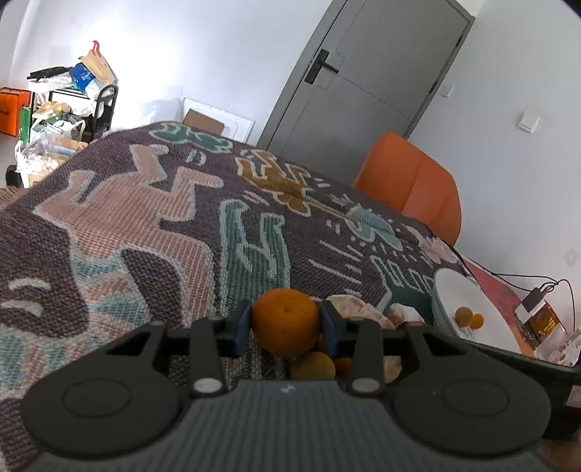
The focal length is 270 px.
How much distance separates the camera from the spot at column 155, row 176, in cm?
25.8 cm from the camera.
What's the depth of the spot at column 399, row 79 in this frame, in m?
About 1.392 m from the camera.
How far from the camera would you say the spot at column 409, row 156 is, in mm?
Estimated at 783 mm.
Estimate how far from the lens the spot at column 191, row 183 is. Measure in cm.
27.9 cm or so.
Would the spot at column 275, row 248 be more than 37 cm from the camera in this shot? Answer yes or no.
No
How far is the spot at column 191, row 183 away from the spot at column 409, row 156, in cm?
roughly 74.2 cm
